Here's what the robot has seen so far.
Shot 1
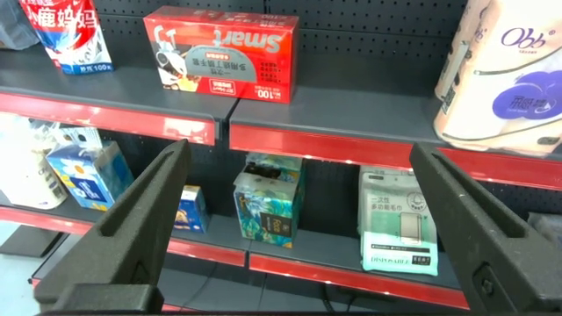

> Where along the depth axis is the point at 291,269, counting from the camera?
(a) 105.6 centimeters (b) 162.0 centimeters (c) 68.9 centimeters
(c) 68.9 centimeters
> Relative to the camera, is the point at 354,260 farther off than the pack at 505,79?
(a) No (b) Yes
(b) Yes
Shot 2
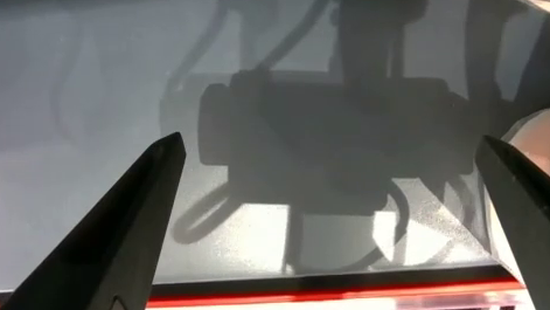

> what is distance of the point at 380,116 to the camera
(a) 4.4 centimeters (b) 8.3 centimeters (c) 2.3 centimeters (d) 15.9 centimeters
(d) 15.9 centimeters
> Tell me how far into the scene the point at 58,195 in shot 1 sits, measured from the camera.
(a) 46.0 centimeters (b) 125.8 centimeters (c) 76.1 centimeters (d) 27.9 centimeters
(c) 76.1 centimeters
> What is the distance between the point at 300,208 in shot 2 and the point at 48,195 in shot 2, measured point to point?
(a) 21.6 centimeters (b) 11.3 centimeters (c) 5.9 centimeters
(b) 11.3 centimeters
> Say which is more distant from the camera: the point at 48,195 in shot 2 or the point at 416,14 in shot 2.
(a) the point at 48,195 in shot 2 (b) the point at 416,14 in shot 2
(a) the point at 48,195 in shot 2
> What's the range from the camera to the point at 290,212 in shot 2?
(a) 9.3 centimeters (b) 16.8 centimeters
(b) 16.8 centimeters
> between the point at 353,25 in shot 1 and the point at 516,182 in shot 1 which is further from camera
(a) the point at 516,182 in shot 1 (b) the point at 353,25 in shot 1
(b) the point at 353,25 in shot 1
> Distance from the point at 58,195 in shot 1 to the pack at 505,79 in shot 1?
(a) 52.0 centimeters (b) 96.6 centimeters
(b) 96.6 centimeters
